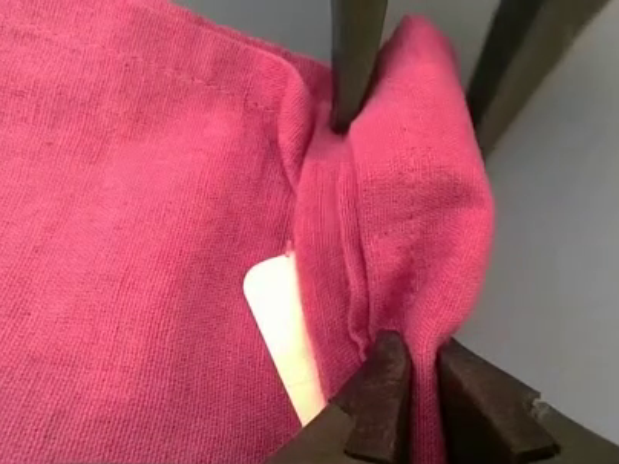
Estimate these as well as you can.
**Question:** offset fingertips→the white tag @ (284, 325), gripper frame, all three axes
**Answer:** 3.0 centimetres to the left, 0.5 centimetres up and 1.0 centimetres forward from the fingertips.

